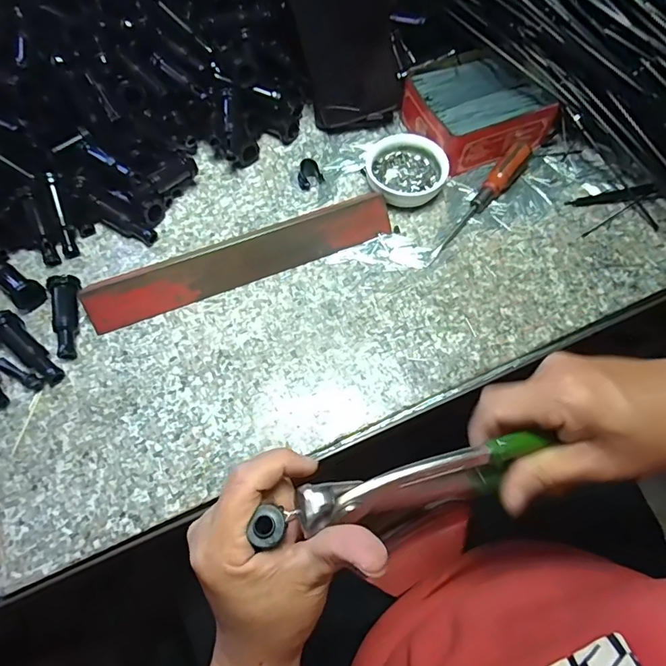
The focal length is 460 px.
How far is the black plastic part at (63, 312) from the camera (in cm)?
36.5
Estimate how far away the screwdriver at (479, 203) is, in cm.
41.2
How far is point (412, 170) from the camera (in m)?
0.412
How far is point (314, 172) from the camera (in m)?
0.422
